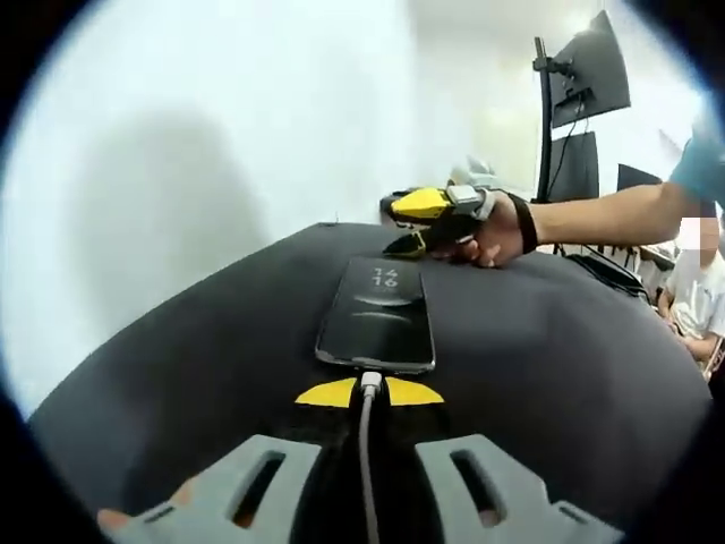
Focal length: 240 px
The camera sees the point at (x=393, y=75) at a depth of 804 mm.
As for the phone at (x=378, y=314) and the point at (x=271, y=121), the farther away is the point at (x=271, y=121).
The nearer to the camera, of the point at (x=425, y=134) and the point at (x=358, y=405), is the point at (x=358, y=405).
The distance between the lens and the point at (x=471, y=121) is 1577 mm.
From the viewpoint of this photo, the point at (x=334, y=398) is 88 mm away.
